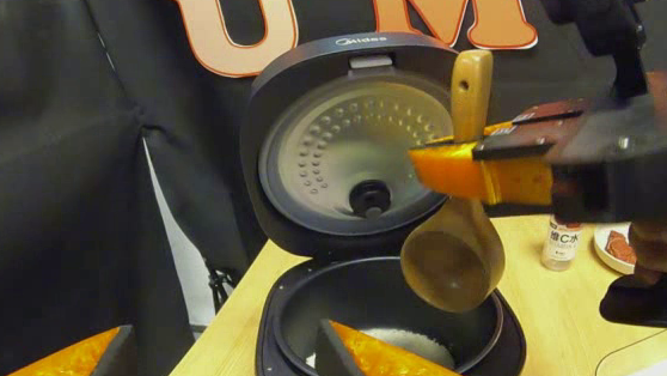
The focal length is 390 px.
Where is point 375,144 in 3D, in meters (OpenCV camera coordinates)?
(0.040, -0.045, 0.352)

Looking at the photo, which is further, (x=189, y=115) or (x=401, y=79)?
(x=189, y=115)

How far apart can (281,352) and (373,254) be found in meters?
0.177

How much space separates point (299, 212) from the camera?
39.7cm

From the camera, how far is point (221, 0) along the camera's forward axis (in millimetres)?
750

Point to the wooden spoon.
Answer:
[457, 253]

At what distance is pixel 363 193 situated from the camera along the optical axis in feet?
1.267

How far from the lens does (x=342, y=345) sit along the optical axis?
129mm

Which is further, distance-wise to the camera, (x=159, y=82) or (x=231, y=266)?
(x=231, y=266)

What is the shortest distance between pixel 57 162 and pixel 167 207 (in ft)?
1.650

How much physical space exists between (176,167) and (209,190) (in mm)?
127

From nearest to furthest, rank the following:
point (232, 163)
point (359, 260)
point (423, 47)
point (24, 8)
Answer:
point (423, 47)
point (359, 260)
point (24, 8)
point (232, 163)

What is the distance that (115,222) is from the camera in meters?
0.862

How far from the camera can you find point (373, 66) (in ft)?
0.892

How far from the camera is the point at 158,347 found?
1076mm

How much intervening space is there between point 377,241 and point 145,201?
841 mm

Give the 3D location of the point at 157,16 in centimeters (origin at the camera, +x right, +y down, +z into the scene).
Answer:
(-42.4, -50.9, 81.6)

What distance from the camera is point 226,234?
1136 mm
